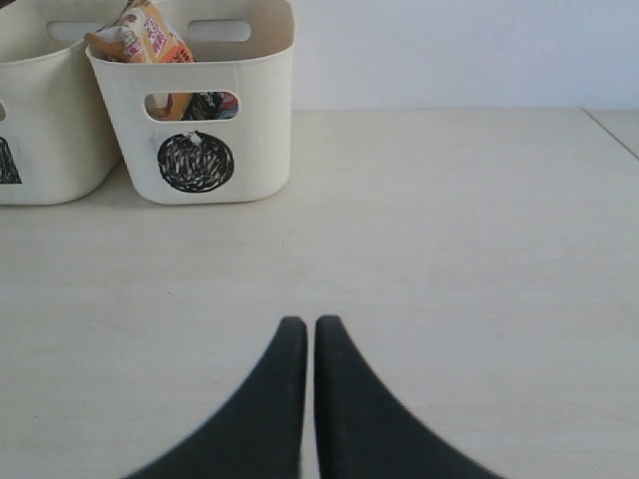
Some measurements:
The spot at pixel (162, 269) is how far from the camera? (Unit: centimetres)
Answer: ~40.8 cm
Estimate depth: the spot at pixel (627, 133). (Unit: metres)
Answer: ~0.608 m
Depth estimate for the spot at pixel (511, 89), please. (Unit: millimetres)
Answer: ~652 mm
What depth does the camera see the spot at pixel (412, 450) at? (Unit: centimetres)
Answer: ~6.6 cm
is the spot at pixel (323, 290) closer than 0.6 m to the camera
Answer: yes
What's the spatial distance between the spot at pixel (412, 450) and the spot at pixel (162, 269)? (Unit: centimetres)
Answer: ~37.1 cm
